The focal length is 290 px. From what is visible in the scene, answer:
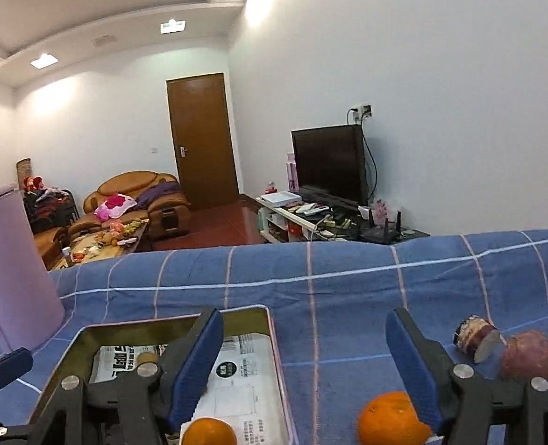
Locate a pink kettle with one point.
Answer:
(6,270)

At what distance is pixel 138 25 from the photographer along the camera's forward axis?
2.830 metres

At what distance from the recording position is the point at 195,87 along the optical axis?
153.90 inches

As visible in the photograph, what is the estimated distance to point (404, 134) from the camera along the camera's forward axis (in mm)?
1267

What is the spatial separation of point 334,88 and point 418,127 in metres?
0.754

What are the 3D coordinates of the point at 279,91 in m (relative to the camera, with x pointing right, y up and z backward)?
(0.031, 1.242, -2.521)

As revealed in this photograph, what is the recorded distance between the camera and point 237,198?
448.6 cm

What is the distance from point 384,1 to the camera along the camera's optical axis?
3.575 feet

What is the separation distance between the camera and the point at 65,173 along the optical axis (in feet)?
10.933

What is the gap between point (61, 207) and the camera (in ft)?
10.026

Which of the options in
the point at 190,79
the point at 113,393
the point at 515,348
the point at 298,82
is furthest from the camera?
the point at 190,79

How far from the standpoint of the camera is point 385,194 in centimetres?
150.8

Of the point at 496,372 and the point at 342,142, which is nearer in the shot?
the point at 496,372

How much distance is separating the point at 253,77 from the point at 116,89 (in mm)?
2122

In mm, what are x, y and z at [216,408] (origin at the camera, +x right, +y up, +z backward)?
(-49, -144, -188)

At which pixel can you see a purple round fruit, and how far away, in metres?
(527, 356), 0.121 metres

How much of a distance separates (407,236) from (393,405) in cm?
124.7

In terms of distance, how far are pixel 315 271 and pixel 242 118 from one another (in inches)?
150.39

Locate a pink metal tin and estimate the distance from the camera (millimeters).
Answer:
[259, 386], 206 millimeters

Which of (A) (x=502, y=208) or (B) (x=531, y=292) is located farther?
(A) (x=502, y=208)
